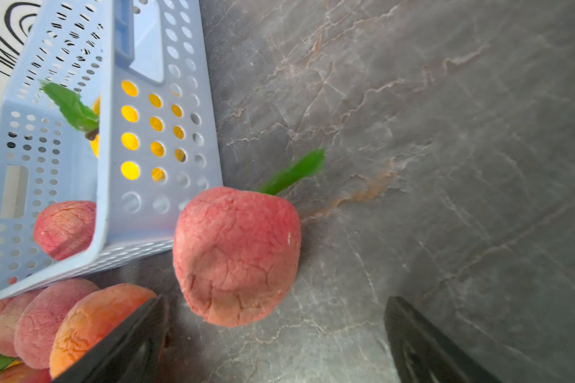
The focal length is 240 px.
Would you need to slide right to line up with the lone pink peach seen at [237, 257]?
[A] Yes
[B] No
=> B
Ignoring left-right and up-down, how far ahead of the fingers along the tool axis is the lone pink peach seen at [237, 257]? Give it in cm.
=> 1.1 cm
